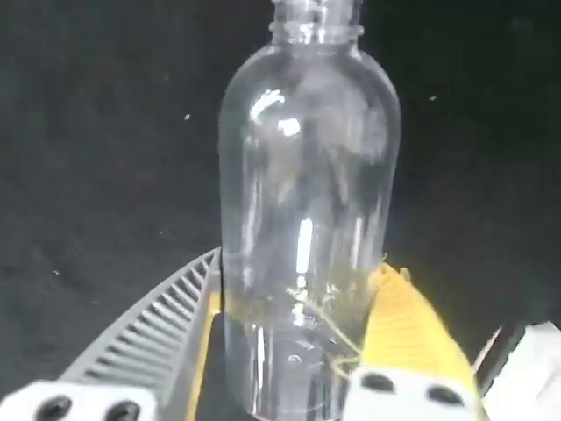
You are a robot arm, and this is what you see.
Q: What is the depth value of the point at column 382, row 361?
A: 8.4 centimeters
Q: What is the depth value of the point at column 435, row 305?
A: 16.2 centimeters
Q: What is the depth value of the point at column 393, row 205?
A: 14.4 centimeters
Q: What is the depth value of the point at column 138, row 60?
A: 12.7 centimeters
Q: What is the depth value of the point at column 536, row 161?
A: 13.6 centimeters
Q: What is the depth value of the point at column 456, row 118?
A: 13.1 centimeters
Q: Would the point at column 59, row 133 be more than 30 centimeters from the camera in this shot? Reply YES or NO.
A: NO
